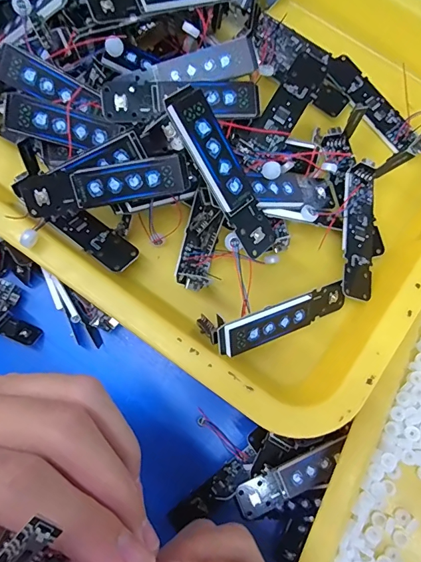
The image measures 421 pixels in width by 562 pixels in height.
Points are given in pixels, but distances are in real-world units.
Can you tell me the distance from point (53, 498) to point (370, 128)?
251 mm

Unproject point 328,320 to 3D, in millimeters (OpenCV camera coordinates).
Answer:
(65, 22, 217)

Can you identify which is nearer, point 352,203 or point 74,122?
point 74,122

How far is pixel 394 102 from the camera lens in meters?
0.253

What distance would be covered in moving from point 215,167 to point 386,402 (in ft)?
0.552

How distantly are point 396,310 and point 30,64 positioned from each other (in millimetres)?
214

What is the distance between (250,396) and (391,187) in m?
0.153

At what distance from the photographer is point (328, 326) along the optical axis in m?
0.215

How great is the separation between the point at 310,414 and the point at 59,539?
0.114m

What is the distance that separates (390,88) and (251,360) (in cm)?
19.2

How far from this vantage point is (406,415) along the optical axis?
230mm

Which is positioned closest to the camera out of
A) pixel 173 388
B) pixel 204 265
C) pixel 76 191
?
pixel 76 191

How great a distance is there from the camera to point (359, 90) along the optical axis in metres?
0.255

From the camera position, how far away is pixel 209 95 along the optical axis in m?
0.208

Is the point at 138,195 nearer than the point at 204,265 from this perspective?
Yes

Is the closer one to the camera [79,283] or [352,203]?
[79,283]

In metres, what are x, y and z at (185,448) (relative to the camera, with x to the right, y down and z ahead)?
(-0.017, 0.116, 0.274)

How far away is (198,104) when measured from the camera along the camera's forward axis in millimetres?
172

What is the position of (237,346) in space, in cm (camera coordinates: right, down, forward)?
(1.3, 3.1, 19.1)

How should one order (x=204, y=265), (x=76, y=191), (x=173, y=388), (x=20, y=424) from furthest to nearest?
(x=173, y=388) → (x=204, y=265) → (x=76, y=191) → (x=20, y=424)

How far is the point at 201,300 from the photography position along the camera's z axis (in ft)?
0.734

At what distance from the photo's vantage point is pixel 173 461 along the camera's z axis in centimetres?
27.3

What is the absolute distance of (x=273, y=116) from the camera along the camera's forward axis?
0.221m
